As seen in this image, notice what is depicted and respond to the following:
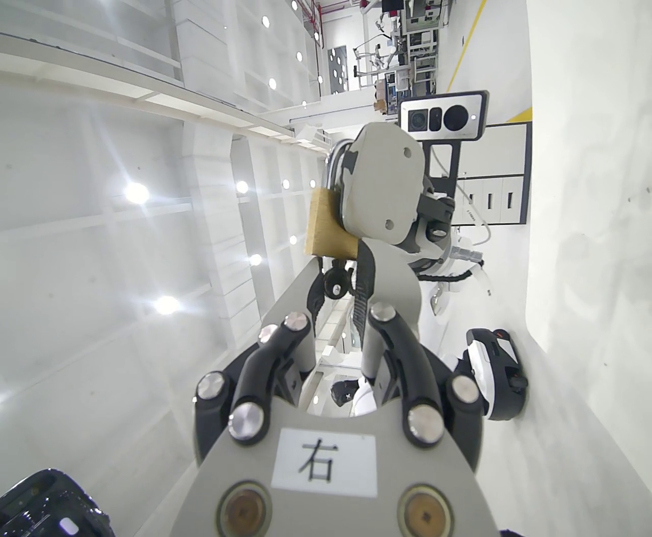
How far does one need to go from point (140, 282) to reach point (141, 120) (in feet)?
5.968

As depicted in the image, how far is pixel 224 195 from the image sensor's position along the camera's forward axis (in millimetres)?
3470

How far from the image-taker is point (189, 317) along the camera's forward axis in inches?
124.17

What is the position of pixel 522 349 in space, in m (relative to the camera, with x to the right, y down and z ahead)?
(1.443, 0.692, 1.806)

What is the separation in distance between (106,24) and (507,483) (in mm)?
5936

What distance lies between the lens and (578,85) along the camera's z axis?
26.1cm

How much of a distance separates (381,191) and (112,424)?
362.2 centimetres

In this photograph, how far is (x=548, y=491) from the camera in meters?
1.350

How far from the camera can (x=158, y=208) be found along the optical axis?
9.088 ft

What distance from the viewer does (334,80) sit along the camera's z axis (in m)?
6.427

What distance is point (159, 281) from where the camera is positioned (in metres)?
2.785

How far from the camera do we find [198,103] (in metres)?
2.733

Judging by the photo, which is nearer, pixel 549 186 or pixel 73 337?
pixel 549 186

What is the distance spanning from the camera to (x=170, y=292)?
2910 millimetres

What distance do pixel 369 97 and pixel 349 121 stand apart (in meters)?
0.523

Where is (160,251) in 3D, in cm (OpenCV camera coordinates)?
(-205.2, -7.9, 280.4)

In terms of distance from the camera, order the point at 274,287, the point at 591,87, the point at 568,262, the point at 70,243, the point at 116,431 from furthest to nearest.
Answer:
the point at 274,287, the point at 116,431, the point at 70,243, the point at 568,262, the point at 591,87

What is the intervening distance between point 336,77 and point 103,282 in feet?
22.994

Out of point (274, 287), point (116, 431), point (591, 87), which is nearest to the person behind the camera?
point (591, 87)

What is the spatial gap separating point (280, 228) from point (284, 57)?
3685 mm

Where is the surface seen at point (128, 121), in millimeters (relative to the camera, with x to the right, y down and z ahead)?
(-2197, -1472, 2421)

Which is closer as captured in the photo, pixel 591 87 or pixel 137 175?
pixel 591 87

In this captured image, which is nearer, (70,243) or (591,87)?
(591,87)
